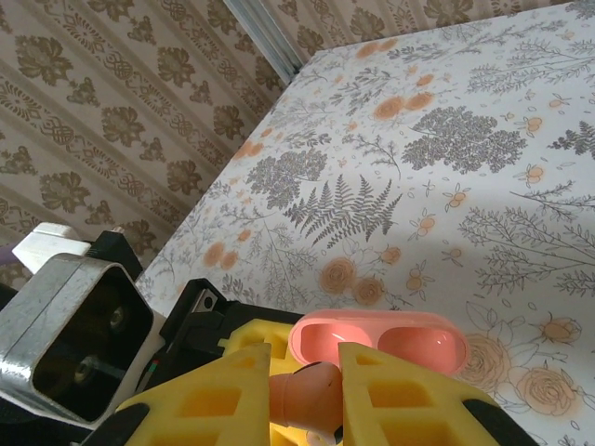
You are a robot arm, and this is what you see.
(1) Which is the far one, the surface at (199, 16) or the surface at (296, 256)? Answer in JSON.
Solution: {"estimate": "surface at (199, 16)"}
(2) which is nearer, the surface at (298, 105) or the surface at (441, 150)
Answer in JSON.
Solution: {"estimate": "surface at (441, 150)"}
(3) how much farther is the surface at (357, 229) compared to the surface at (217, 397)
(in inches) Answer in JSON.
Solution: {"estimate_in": 12.1}
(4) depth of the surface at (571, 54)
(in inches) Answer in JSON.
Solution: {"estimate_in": 13.7}
